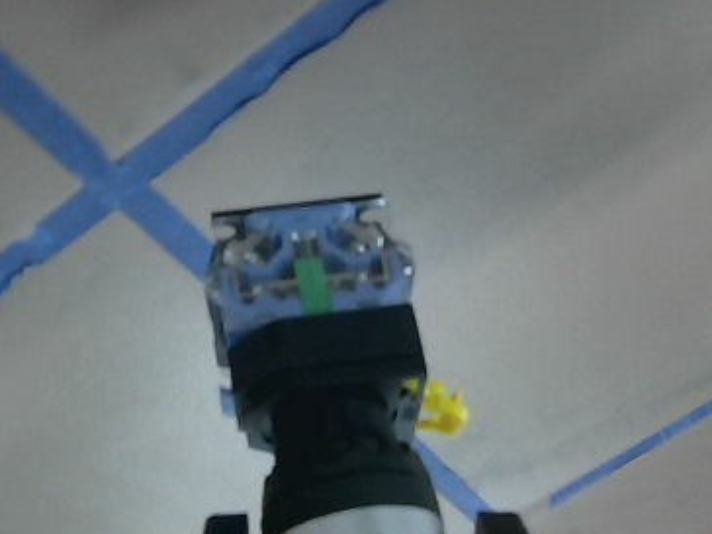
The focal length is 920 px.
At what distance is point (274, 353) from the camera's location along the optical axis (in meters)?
0.148

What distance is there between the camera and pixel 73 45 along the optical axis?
0.187 meters

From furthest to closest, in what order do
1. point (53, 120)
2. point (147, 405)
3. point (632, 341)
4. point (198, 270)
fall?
point (632, 341)
point (147, 405)
point (198, 270)
point (53, 120)

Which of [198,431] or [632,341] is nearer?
[198,431]

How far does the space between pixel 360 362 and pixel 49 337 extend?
0.116 meters

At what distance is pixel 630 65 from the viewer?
9.43 inches

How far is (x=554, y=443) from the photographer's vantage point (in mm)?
346

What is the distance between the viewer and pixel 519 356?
30.3 cm

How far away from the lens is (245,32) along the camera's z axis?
0.649 ft

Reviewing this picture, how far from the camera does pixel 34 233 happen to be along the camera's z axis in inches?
8.31

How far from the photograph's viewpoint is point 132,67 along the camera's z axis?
0.194 m

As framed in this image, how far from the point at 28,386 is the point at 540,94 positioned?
15.4 centimetres

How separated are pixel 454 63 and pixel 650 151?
0.072 metres

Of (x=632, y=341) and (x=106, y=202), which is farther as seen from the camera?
(x=632, y=341)

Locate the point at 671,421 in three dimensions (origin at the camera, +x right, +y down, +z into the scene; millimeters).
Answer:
(123, 61, 362)

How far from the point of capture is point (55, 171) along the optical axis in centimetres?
20.3

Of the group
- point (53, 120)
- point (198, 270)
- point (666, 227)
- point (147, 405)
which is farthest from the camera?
point (666, 227)

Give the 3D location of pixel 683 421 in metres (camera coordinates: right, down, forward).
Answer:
(0.129, 0.061, 0.365)

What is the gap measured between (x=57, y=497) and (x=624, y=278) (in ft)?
0.624

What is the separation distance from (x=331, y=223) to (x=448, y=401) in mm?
38

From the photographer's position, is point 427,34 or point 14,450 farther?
point 14,450

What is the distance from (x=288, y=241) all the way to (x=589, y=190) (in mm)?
129

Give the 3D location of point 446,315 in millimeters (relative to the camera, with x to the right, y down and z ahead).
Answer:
(27, 15, 278)
